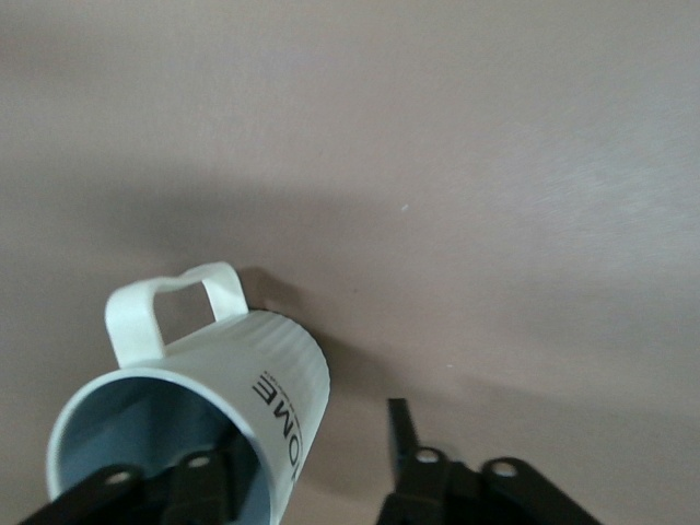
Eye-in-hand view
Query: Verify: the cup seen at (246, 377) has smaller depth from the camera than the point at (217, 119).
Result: yes
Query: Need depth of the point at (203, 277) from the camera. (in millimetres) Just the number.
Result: 202
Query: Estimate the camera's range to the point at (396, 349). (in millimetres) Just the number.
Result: 218
